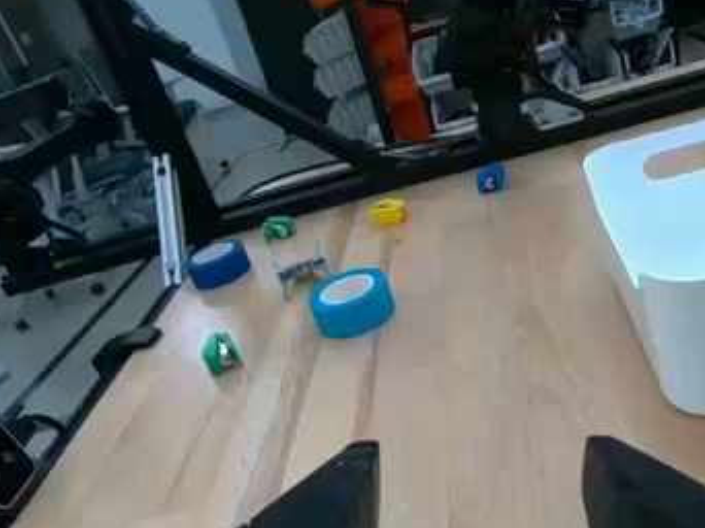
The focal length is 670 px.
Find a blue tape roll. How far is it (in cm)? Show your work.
Location: (351, 302)
Edges: (314, 315), (391, 290)
Size in the image = sqrt((391 - 314)^2 + (315 - 290)^2) = 81 px
True size: about 5.1 cm
Depth = focal length * true size / size in the image = 670 * 5.1 / 81 = 42.2 cm
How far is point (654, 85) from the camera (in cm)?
67.1
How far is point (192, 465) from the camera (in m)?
0.356
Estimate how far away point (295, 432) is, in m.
0.357
